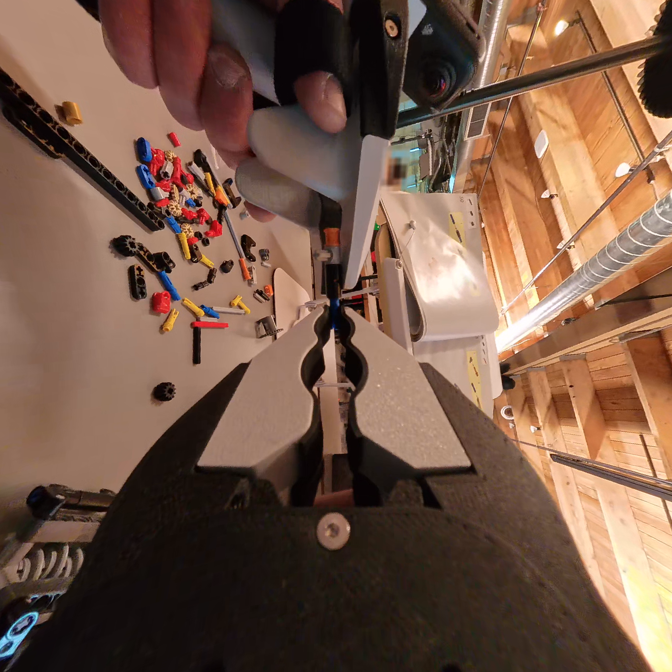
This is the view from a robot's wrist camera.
Along the camera's viewing axis, the open instruction booklet at (x=447, y=269) is 0.436 m out.
Of the long black beam at (x=80, y=160) and the blue pin at (x=334, y=315), the one in front from the camera's view is the blue pin.
The distance between the lens and the sub-assembly at (x=331, y=254) is 0.139 m.
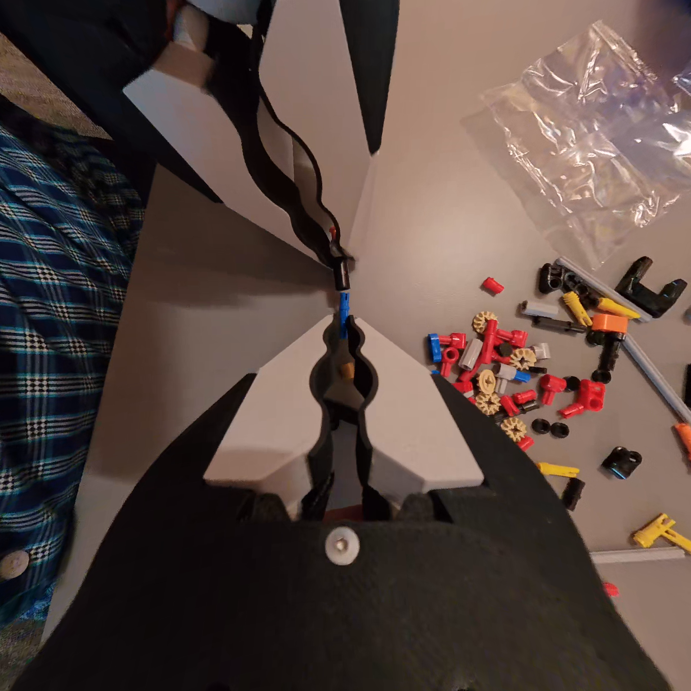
Along the camera's viewing axis, the grey table at (x=430, y=231) is 0.163 m out.
The distance between the lens and the black connector at (x=342, y=278) is 0.146 m.
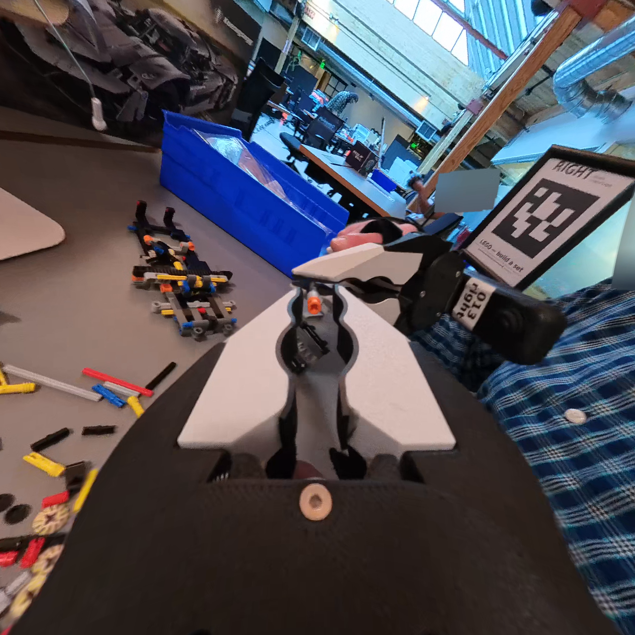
Along the camera's viewing axis, point (x=579, y=334) is 0.262 m out.
The distance between the lens and the partly built chassis at (x=182, y=275) is 0.286 m.
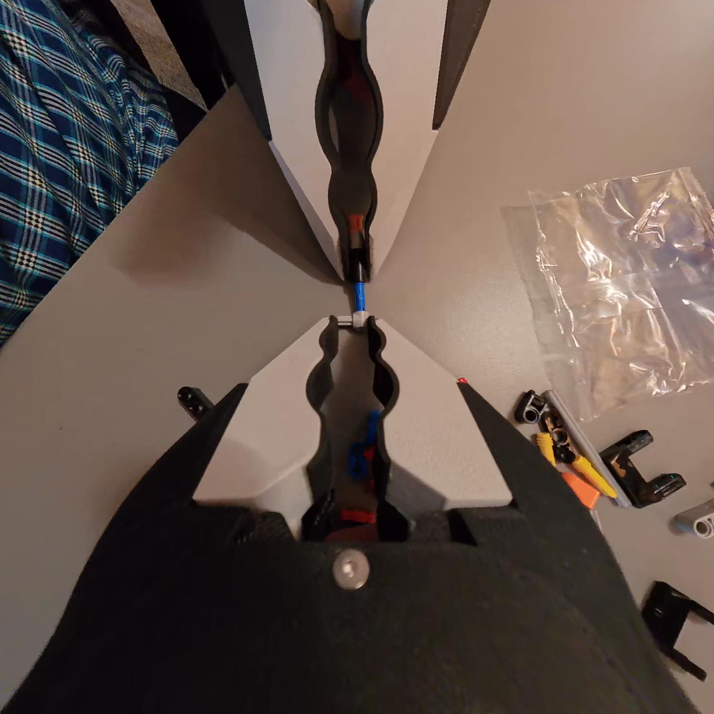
Along the camera's viewing axis, the black sleeve at (x=356, y=263) is 0.149 m out.
The distance between the lens and the bag at (x=635, y=281) is 0.152 m.
